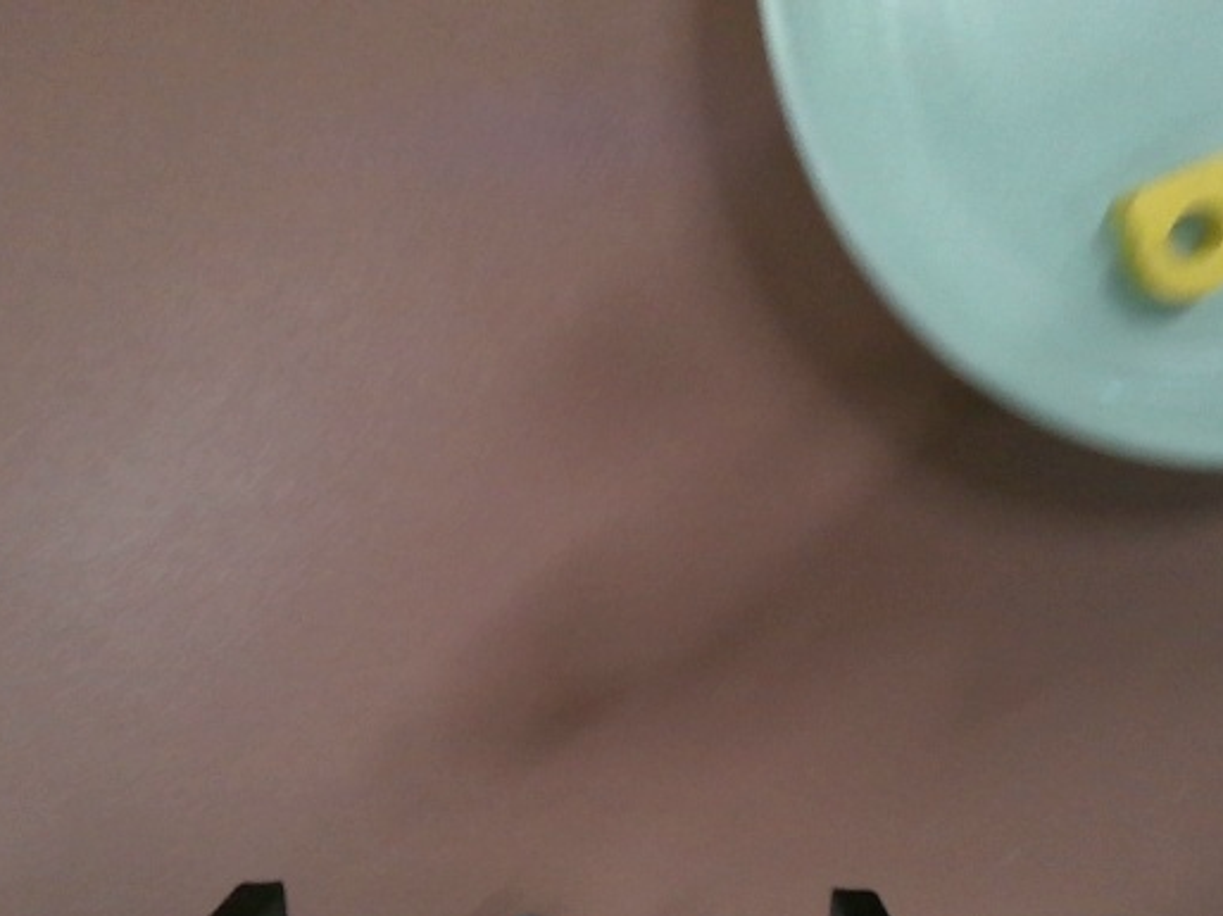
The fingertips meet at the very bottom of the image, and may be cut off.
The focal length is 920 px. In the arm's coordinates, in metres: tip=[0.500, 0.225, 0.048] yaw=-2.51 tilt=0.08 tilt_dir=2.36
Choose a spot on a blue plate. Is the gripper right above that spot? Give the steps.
Blue plate: at (971, 132)
Spot straight below the gripper: (576, 780)
Offset right in the image ≈ 0.083 m
Offset up in the image ≈ 0.142 m
Image right, in the arm's axes = (cos(yaw), sin(yaw)) = (cos(-2.51), sin(-2.51)) = (-0.807, -0.590)
Image up, in the arm's axes = (-sin(yaw), cos(yaw)) = (0.590, -0.807)
Move = offset right × image right + offset up × image up = 0.083 × (-0.807, -0.590) + 0.142 × (0.590, -0.807) = (0.017, -0.164) m
New position = tip + move = (0.500, 0.225) + (0.017, -0.164) = (0.517, 0.061) m
Length of the move = √(0.017² + (-0.164)²) = 0.165 m
Lined up (within 0.02 m)? 0.165 ≥ 0.02, so no
